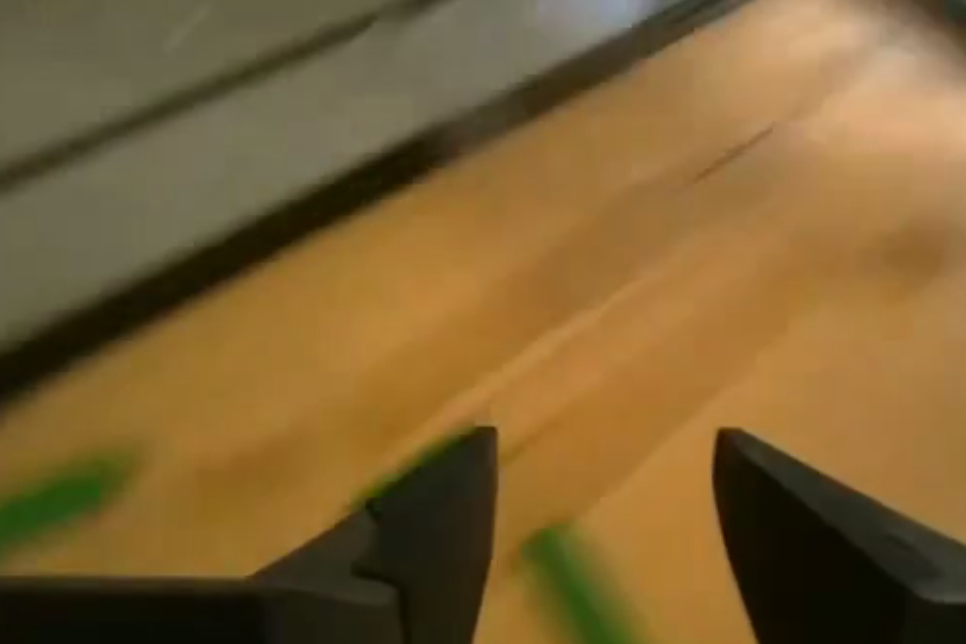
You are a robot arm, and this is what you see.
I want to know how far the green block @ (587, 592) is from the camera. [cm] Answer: 32.3
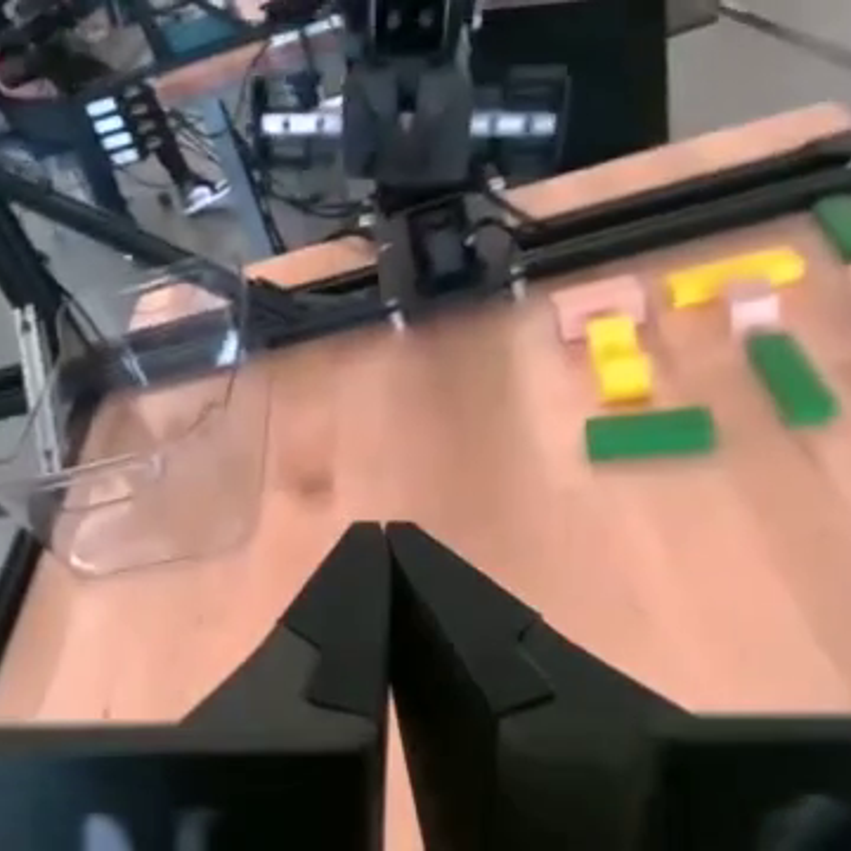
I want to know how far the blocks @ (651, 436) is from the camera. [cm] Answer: 46.8
